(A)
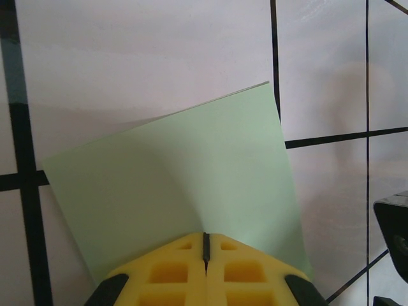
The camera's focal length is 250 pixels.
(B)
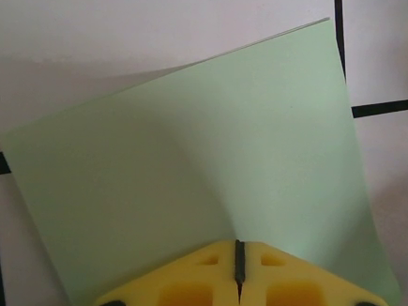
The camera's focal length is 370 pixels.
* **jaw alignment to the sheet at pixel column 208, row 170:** 0.8cm to the left, then 2.2cm up
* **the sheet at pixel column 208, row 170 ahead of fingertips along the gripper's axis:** 0.8cm
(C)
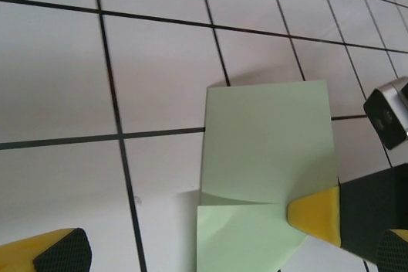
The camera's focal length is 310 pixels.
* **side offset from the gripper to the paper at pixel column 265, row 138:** 2.5cm to the right
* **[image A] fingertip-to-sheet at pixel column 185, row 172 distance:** 2.9cm
